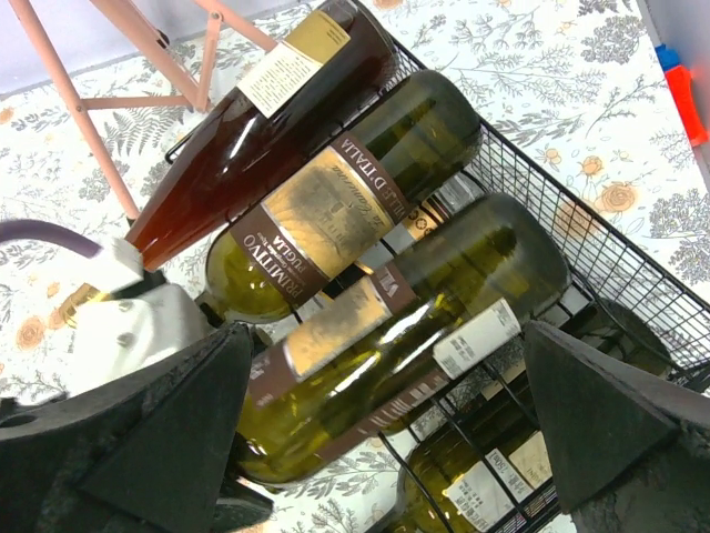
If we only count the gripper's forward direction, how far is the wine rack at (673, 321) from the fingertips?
Approx. 136mm.

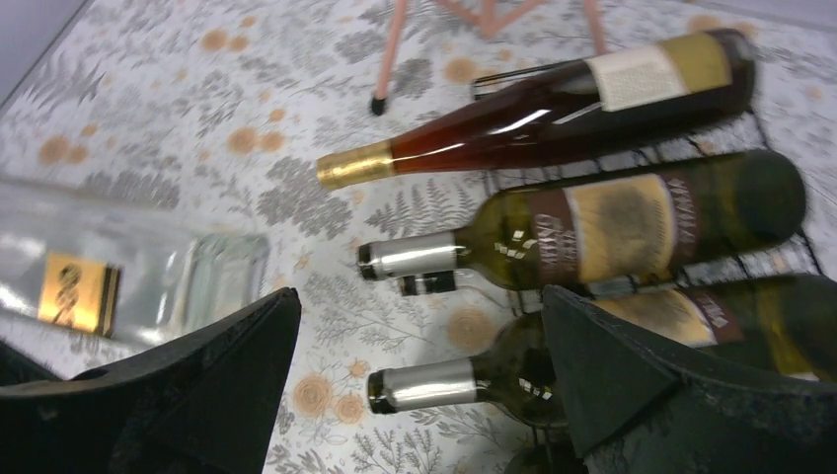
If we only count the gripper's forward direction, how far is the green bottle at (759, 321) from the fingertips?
Approx. 38mm.

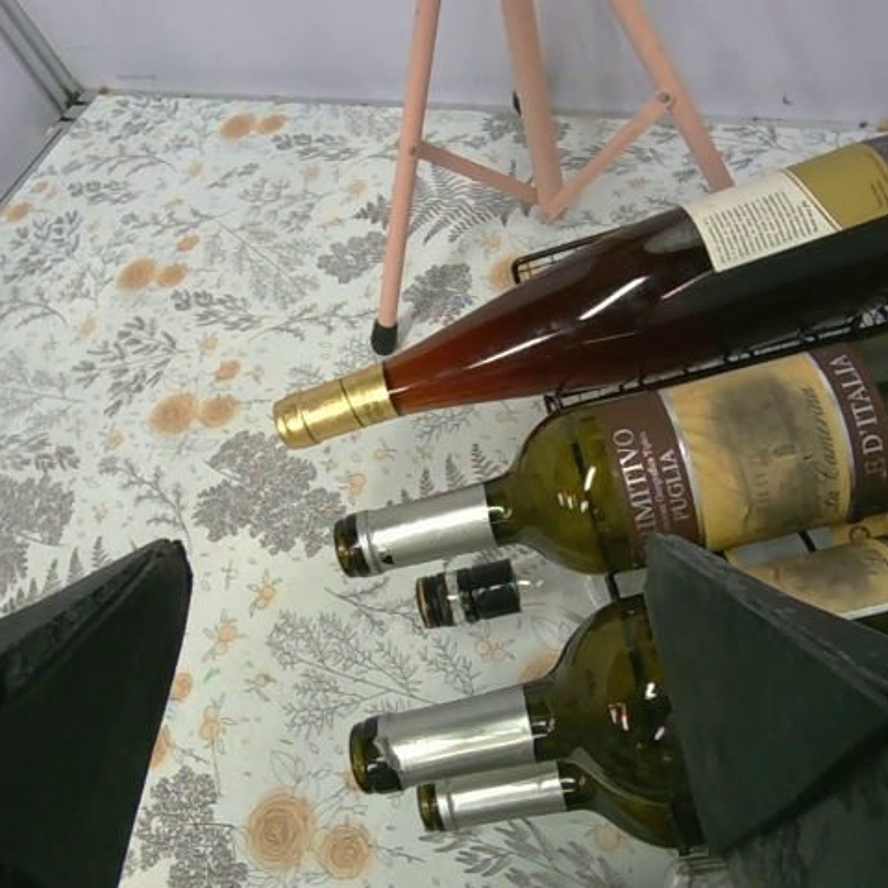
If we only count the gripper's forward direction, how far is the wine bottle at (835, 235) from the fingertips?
Approx. 203mm.

